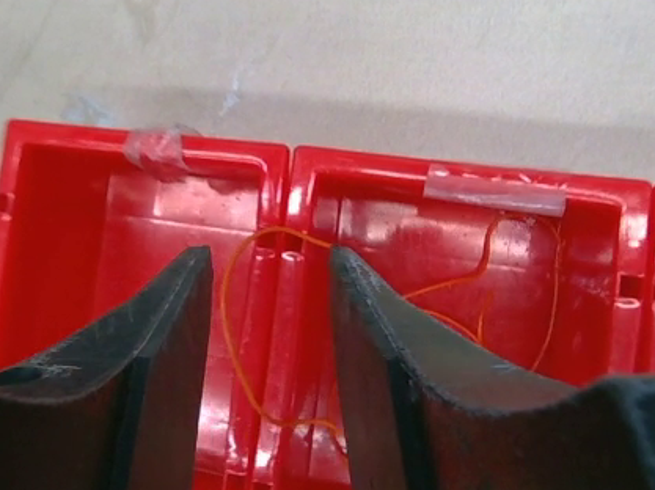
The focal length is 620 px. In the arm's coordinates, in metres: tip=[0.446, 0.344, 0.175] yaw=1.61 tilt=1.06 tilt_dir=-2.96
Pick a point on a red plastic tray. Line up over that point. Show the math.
Red plastic tray: at (88, 225)
Spot straight below the gripper: (323, 270)
Gap right in the picture ≈ -0.125 m
Gap up in the picture ≈ 0.024 m
Picture right, in the arm's axes = (cos(yaw), sin(yaw)) = (cos(1.61), sin(1.61)) = (-0.039, 0.999)
Picture up, in the arm's axes = (-sin(yaw), cos(yaw)) = (-0.999, -0.039)
Move = gap right × picture right + gap up × picture up = -0.125 × (-0.039, 0.999) + 0.024 × (-0.999, -0.039) = (-0.019, -0.126) m
New position = tip + move = (0.446, 0.344) + (-0.019, -0.126) = (0.427, 0.218) m
Distance to move = √((-0.019)² + (-0.126)²) = 0.127 m
Lined up to begin with (within 0.02 m)? 0.127 ≥ 0.02, so no
